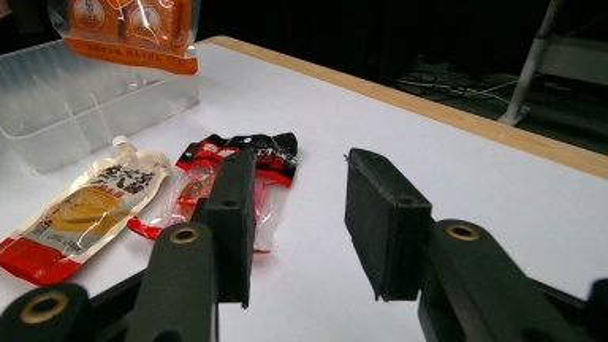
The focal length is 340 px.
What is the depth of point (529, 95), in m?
1.704
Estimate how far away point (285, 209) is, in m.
0.294
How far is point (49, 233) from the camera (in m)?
0.265
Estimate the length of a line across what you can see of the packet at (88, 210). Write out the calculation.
Actual span ≈ 15.8 cm
Edge pixels: (18, 276), (154, 150)
Span in the image = sqrt((154 - 18)^2 + (276 - 150)^2) = 185 px
